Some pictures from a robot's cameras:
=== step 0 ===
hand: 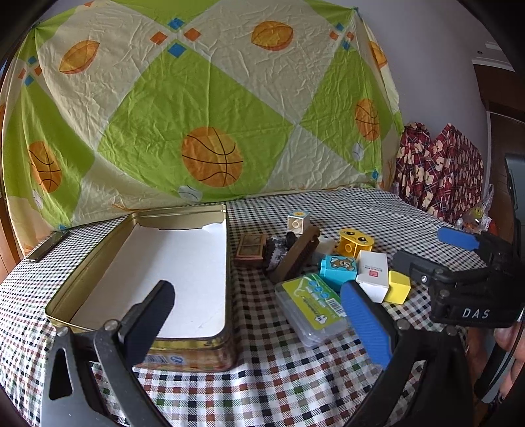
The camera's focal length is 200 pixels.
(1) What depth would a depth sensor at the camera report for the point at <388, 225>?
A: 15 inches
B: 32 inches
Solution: A: 15 inches
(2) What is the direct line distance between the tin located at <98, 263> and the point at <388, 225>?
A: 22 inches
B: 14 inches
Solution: A: 22 inches
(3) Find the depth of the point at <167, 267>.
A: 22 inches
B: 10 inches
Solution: B: 10 inches
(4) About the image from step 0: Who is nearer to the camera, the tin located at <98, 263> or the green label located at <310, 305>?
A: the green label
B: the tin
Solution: A: the green label
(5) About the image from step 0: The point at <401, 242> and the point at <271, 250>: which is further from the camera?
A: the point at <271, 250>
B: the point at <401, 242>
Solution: B: the point at <401, 242>
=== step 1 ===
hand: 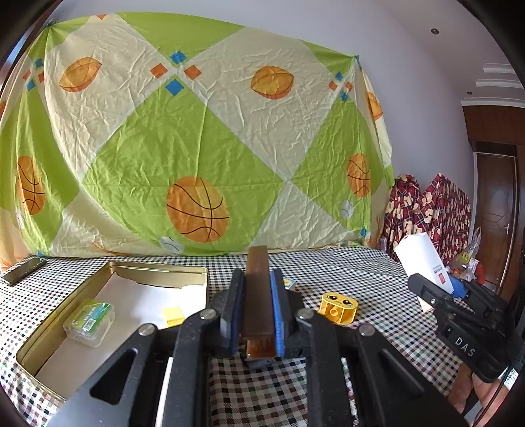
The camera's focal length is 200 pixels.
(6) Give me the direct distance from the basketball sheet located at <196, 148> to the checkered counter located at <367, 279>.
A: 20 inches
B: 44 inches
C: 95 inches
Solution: A: 20 inches
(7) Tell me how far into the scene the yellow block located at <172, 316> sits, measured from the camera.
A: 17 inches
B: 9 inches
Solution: B: 9 inches
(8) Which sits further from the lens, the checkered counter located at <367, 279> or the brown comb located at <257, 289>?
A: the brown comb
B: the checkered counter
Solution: B: the checkered counter
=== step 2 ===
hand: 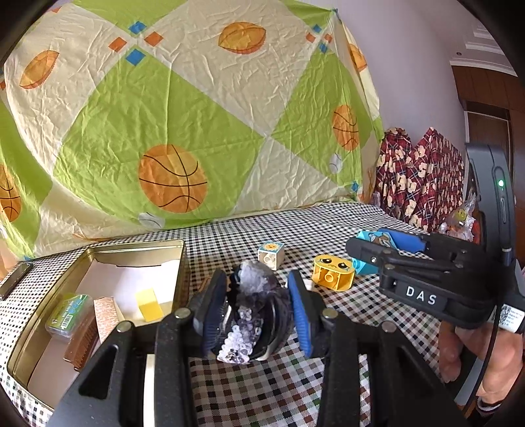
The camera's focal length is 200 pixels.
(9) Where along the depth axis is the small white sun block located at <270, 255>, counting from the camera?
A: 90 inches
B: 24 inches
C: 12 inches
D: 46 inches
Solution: C: 12 inches
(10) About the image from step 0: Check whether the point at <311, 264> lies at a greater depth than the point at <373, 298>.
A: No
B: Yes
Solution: B: Yes
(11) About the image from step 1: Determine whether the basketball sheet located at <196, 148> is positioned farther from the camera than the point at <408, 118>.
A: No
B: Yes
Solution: A: No
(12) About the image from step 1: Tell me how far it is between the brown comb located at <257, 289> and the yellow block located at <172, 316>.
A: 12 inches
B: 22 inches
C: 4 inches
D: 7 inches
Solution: D: 7 inches
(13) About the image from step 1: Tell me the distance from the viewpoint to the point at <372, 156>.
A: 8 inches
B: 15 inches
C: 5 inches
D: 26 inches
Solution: D: 26 inches
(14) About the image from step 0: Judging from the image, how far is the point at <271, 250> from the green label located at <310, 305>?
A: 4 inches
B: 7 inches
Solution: A: 4 inches
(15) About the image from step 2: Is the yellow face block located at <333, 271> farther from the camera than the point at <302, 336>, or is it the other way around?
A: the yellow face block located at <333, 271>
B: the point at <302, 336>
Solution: A: the yellow face block located at <333, 271>
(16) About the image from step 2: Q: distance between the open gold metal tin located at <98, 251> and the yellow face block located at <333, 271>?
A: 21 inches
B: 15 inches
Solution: B: 15 inches
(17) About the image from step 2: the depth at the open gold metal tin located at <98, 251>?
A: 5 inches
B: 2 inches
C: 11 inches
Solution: C: 11 inches
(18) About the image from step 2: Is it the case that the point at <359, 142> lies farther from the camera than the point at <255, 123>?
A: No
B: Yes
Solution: B: Yes
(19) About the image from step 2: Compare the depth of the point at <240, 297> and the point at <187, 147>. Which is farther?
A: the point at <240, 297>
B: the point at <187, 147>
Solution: B: the point at <187, 147>
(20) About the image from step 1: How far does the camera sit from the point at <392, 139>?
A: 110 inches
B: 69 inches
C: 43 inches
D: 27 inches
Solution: D: 27 inches
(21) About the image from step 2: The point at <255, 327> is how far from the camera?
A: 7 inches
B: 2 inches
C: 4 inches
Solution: C: 4 inches
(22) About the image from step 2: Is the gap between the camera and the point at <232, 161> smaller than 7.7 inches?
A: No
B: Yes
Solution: A: No
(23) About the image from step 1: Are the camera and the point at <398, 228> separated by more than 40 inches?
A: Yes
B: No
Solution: B: No
